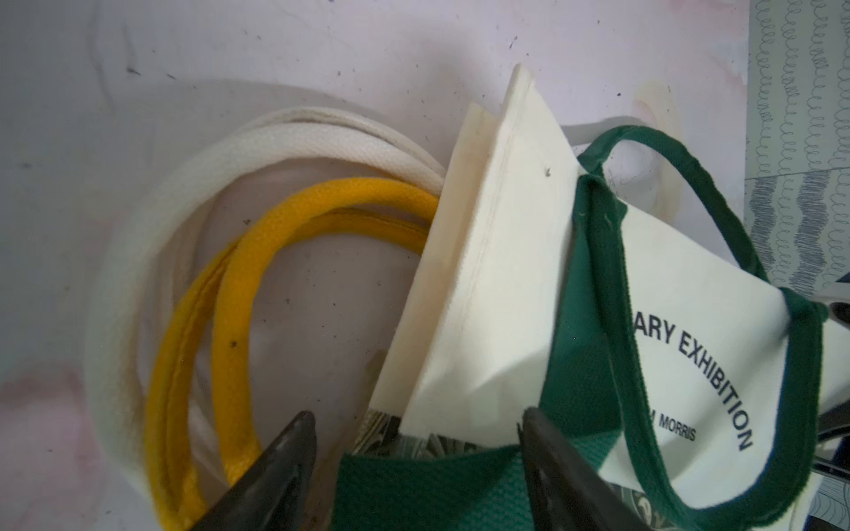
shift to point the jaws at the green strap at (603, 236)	right 0.09 metres / up 0.03 metres
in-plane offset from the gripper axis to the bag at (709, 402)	right 0.19 metres / down 0.08 metres
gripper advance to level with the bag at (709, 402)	0.07 metres
